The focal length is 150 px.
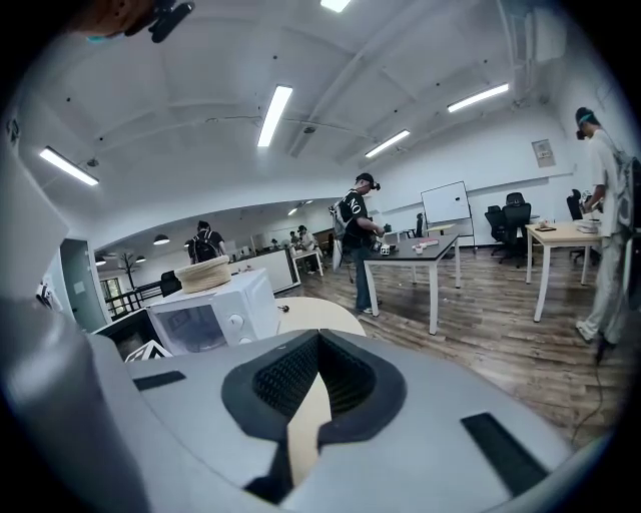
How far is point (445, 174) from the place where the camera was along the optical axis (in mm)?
3016

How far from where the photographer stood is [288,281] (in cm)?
362.1

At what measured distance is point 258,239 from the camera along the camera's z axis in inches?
189.05

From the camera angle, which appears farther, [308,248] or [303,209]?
[303,209]

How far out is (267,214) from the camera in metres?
5.017

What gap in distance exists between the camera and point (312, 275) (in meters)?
4.646

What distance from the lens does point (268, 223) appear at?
16.587ft

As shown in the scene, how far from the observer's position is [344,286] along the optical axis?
10.332 feet

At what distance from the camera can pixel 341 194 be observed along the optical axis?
4.565 meters

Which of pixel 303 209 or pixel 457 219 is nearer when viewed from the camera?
pixel 457 219

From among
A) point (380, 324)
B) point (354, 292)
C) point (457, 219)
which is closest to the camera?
point (380, 324)

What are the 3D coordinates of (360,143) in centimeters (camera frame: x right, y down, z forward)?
(117.3, -311.4, 364.8)

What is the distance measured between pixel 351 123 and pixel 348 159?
56.84 inches

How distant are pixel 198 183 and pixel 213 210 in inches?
28.89

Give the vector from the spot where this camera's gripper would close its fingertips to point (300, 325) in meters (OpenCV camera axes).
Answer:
(-0.068, 0.253, 0.509)

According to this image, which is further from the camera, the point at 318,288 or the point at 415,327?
the point at 318,288

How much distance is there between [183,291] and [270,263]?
9.911ft

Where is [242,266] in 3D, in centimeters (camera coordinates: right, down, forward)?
(-164.4, 26.0, 309.3)

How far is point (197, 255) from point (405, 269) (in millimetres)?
3797

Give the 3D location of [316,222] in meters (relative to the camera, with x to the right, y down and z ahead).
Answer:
(-0.060, -1.227, 5.886)

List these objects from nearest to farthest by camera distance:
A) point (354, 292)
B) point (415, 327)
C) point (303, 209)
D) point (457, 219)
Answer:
point (415, 327) < point (354, 292) < point (457, 219) < point (303, 209)

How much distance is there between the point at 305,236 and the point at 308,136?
274.1cm

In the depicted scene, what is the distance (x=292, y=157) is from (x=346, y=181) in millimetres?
1876

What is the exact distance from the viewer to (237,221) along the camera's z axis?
4520 mm

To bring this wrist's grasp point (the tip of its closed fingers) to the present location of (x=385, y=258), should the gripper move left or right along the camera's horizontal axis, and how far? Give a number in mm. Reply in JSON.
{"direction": "right", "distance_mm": 669}

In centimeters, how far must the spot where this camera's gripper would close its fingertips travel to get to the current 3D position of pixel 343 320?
53.7

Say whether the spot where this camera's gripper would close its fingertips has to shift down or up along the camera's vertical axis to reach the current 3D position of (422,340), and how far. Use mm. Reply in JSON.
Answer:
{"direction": "down", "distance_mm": 751}
